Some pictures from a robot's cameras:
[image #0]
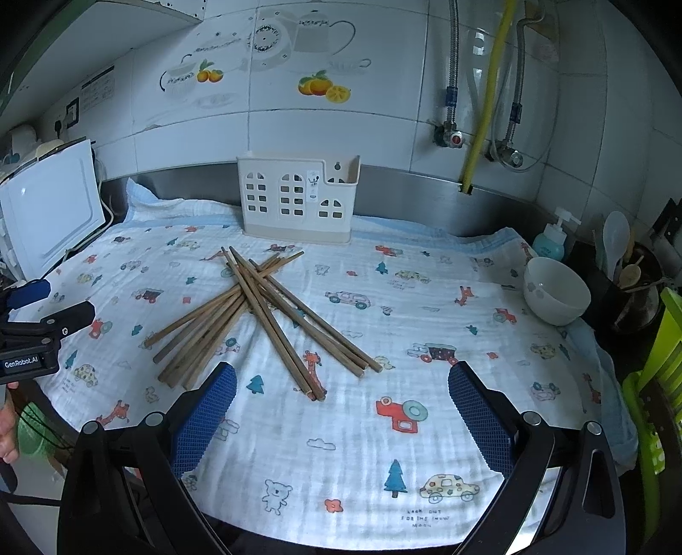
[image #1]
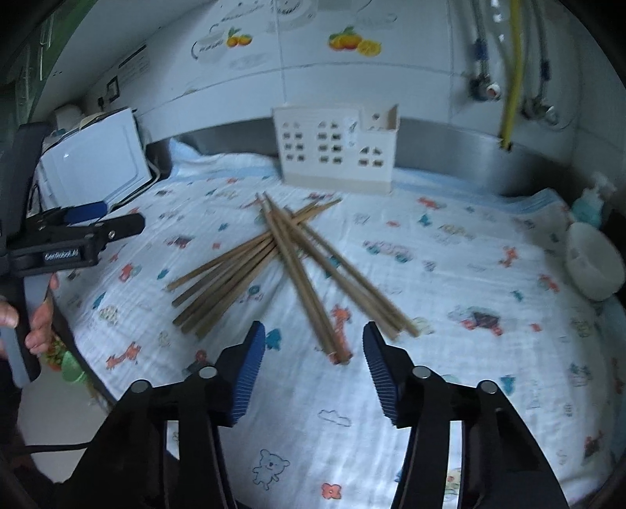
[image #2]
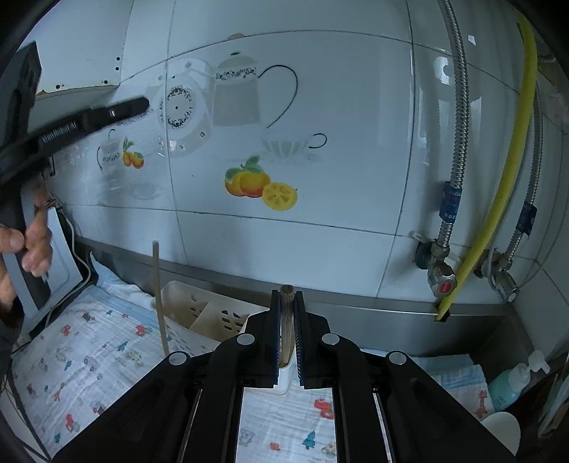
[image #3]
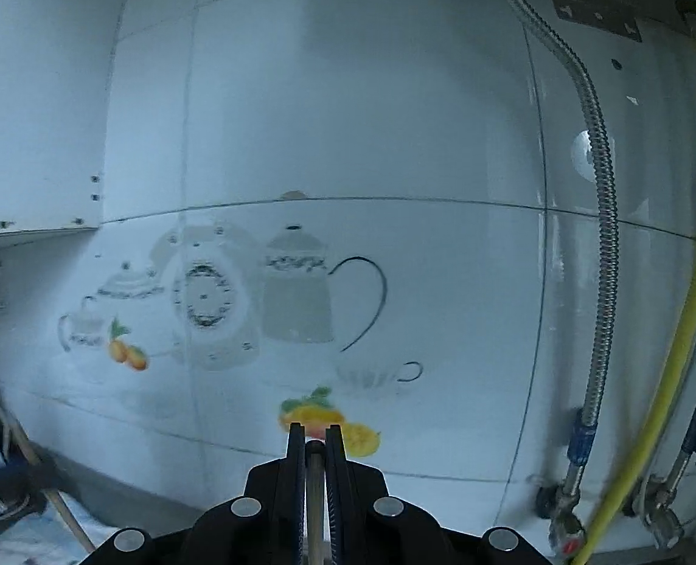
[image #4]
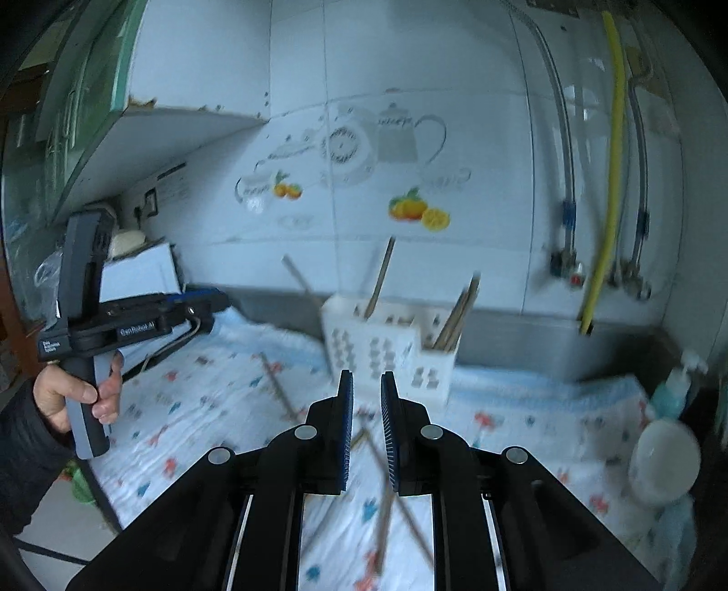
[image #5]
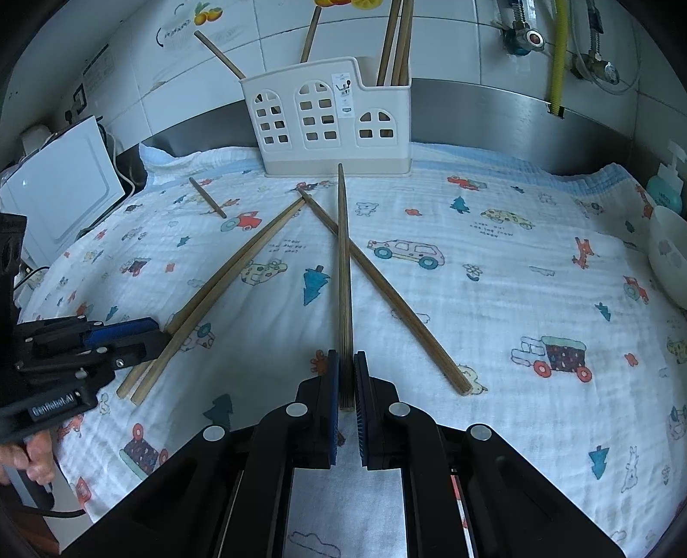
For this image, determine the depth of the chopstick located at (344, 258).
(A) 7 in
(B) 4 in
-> A
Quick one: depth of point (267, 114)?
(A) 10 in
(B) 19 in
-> A
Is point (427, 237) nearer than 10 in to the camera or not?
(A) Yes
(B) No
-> A
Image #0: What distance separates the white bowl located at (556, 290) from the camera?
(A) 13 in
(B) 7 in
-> A
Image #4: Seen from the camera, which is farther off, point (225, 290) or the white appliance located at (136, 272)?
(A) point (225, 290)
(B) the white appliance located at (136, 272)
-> A
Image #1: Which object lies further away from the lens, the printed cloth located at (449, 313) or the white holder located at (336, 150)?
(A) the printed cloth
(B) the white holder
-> B
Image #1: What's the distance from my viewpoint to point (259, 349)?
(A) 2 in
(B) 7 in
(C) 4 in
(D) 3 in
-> C
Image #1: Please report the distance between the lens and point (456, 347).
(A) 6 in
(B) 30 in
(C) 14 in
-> A
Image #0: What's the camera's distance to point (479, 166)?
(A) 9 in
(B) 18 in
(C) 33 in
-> B
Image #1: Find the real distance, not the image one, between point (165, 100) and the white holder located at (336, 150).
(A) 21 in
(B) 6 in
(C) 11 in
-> A
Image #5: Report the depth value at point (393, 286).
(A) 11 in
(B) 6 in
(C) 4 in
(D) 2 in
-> B
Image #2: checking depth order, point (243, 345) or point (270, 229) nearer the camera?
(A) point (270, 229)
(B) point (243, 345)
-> B
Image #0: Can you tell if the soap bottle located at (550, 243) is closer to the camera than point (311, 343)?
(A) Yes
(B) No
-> B
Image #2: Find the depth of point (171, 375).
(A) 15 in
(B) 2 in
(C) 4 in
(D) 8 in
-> B
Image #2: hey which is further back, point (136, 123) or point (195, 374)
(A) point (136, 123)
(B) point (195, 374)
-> A
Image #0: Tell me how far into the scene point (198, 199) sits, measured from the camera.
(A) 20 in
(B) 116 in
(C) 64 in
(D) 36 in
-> A
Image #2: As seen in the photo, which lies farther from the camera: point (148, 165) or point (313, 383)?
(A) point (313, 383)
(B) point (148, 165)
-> B
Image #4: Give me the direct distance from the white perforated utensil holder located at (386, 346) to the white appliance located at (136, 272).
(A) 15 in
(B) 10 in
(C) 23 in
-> C
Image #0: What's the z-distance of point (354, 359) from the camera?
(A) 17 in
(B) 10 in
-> B
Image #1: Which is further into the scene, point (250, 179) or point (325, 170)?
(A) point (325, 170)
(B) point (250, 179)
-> B
